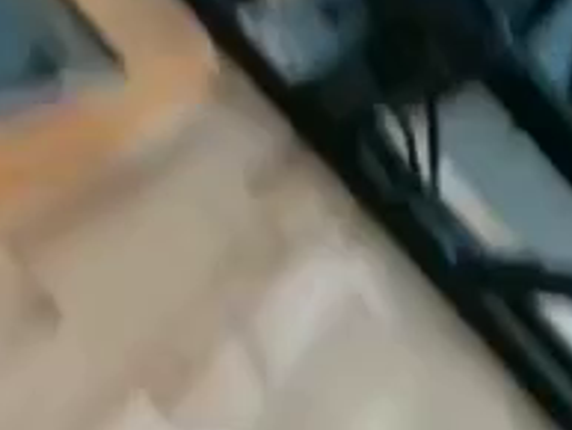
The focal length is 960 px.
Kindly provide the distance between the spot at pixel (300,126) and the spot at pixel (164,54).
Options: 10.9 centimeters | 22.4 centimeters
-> 10.9 centimeters
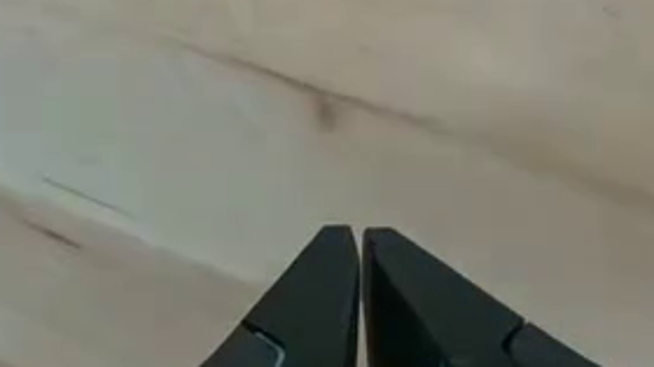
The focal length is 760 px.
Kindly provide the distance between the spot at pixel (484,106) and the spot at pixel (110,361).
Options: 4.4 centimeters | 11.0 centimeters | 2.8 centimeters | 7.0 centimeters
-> 11.0 centimeters
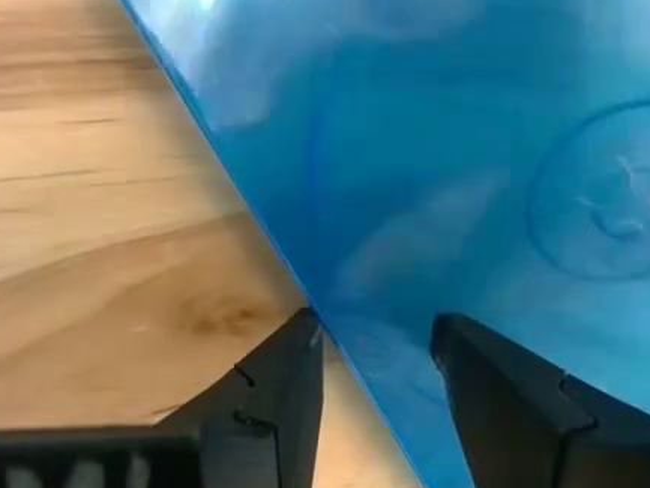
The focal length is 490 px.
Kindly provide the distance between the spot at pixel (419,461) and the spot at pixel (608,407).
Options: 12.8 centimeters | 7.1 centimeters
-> 7.1 centimeters
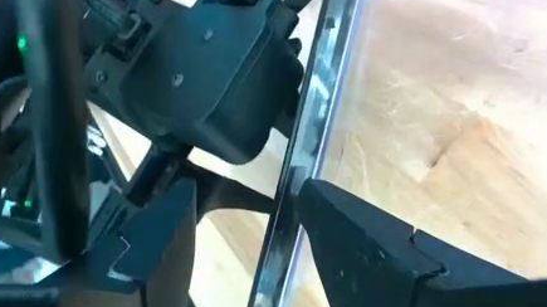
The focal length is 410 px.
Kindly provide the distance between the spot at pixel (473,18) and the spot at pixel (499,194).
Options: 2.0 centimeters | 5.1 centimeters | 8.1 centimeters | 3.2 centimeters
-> 8.1 centimeters
